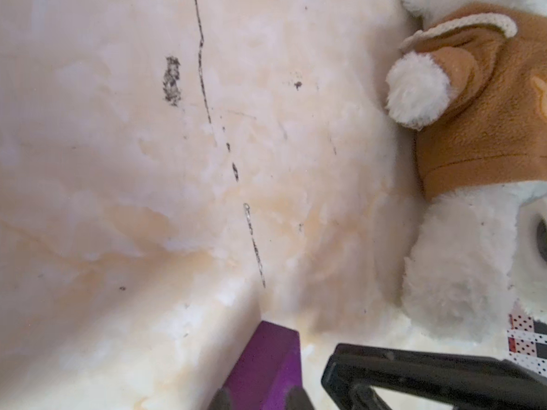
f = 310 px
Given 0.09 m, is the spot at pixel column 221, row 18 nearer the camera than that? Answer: no
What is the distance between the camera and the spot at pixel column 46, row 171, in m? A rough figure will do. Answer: 0.11
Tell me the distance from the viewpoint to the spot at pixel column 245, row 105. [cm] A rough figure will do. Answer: 16
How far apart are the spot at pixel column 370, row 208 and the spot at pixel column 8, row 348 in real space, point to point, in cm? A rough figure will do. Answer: 21
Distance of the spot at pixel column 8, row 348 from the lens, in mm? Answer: 94
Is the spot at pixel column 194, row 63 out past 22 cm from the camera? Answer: no
